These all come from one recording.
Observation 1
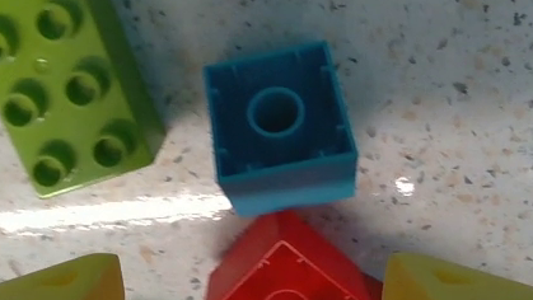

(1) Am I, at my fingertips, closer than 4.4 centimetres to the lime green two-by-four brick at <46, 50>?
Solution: no
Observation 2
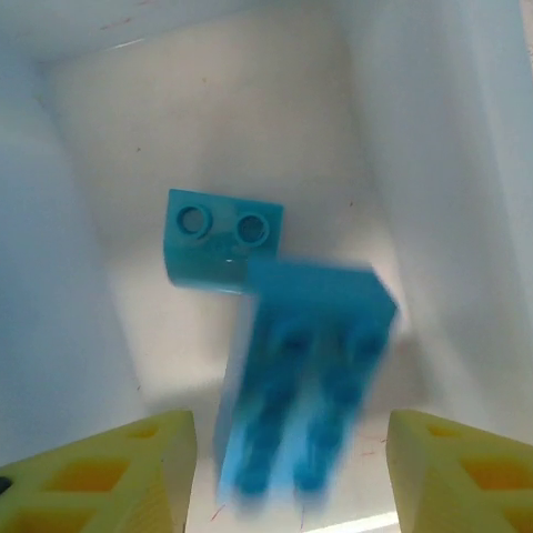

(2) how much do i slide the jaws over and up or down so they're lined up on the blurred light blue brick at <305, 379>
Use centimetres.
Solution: 0.4 centimetres to the right, 0.3 centimetres up
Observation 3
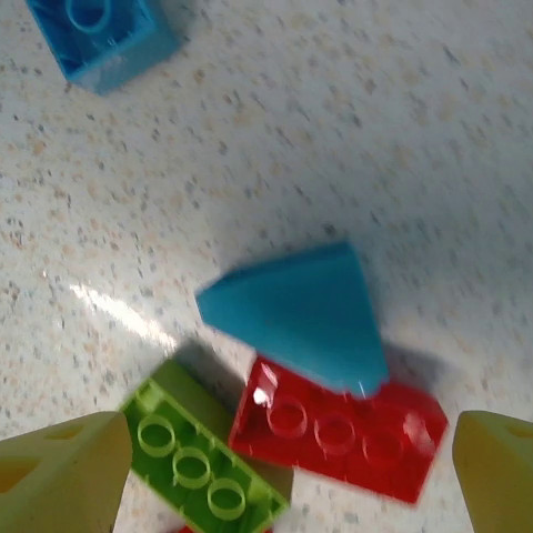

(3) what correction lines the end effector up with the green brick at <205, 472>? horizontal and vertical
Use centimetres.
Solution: 2.8 centimetres to the left, 5.3 centimetres down
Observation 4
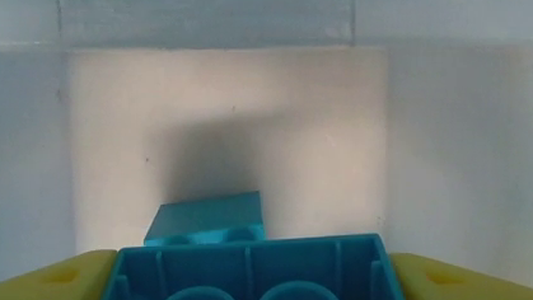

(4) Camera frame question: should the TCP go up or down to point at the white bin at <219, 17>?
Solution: up
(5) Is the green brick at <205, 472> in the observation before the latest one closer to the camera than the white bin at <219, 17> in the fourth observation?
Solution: no
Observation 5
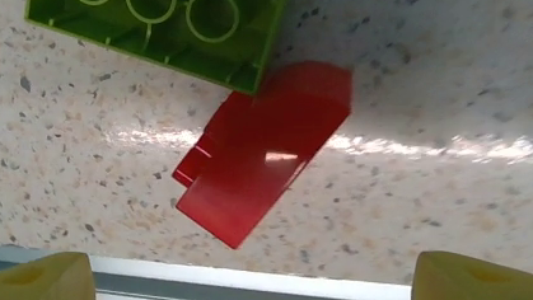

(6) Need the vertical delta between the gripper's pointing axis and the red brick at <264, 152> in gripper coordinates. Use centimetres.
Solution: 0.9 centimetres up
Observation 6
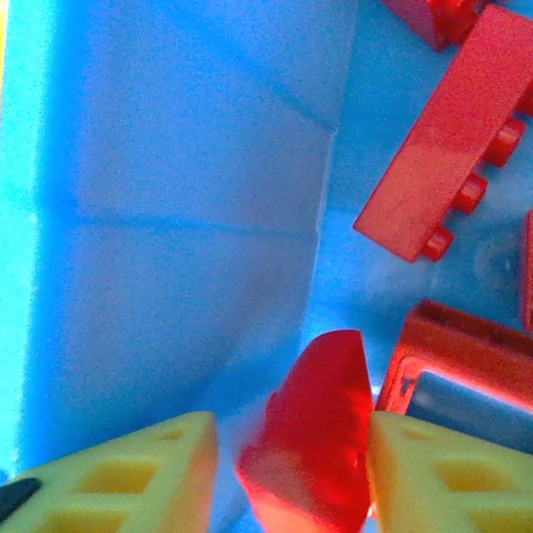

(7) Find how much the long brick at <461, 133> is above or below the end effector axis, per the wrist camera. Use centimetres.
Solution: 5.5 centimetres up
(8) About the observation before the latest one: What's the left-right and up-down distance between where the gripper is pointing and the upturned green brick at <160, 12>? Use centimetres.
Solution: 2.3 centimetres to the left, 3.5 centimetres up
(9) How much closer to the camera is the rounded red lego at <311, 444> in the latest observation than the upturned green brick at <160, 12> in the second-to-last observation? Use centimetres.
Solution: 3.0 centimetres
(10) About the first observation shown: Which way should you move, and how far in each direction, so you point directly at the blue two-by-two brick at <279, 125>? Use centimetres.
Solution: 0.7 centimetres to the right, 1.1 centimetres up
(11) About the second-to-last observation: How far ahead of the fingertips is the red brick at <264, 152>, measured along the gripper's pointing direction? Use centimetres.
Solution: 3.0 centimetres
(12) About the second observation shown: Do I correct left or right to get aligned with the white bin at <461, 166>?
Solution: right
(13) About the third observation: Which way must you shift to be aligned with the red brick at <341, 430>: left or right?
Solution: right
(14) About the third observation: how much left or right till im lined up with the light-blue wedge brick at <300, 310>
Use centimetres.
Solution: 0.3 centimetres to the right
